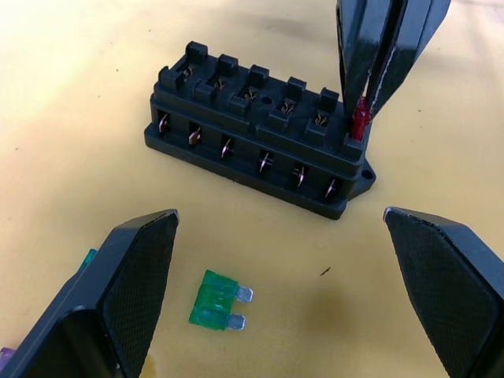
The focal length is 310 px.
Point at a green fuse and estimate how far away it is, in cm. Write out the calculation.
Location: (216, 300)
Endpoints: (214, 329), (231, 279)
Size in the image = sqrt((231 - 214)^2 + (329 - 279)^2) = 53 px
Physical size ≈ 1.7 cm
Depth = focal length * physical size / size in the image = 310 * 1.7 / 53 = 9.9 cm
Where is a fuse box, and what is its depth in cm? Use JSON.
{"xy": [256, 146], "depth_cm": 13.0}
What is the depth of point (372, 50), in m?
0.101
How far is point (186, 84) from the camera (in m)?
0.137
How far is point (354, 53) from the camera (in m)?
0.103
